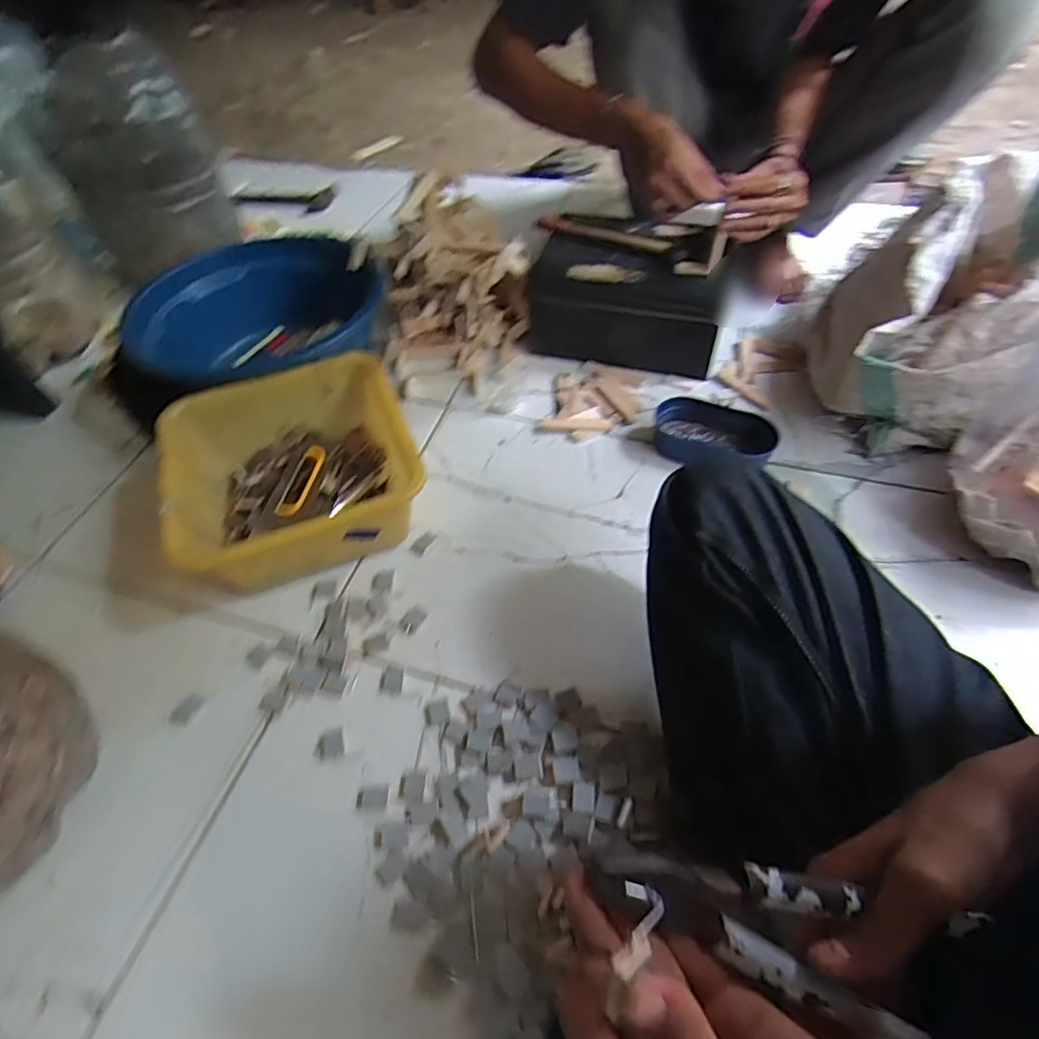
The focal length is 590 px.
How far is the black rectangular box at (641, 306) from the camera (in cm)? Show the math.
Opposite edges: (526, 292), (722, 319)
Physical span ~ 29.9 cm
Apparent span = sqrt((722 - 526)**2 + (319 - 292)**2) = 198 px
Depth = focal length * physical span / apparent span = 590 * 29.9 / 198 = 89.1 cm
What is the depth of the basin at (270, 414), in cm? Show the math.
Opposite edges: (158, 526), (421, 456)
Physical span ~ 32.3 cm
Apparent span = sqrt((421 - 158)**2 + (526 - 456)**2) = 272 px
Depth = focal length * physical span / apparent span = 590 * 32.3 / 272 = 70.1 cm
